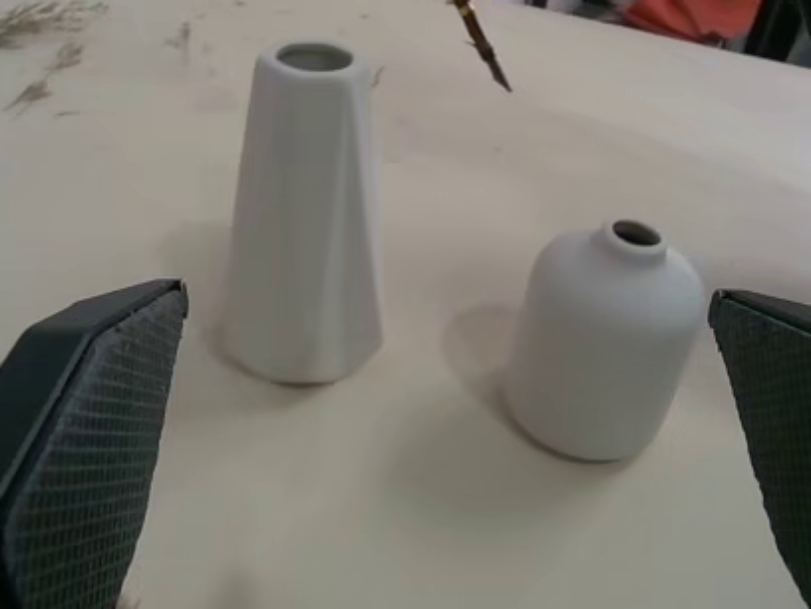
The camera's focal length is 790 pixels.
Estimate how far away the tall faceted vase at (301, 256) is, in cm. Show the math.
Actual size ≈ 14.4 cm
Endpoints: (301, 44), (301, 383)
Size in the image = 383 - 44 = 339 px
Distance = focal length * actual size / size in the image = 790 * 14.4 / 339 = 33.6 cm
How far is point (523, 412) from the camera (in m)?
0.33
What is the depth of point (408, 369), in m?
0.37
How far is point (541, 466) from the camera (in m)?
0.33
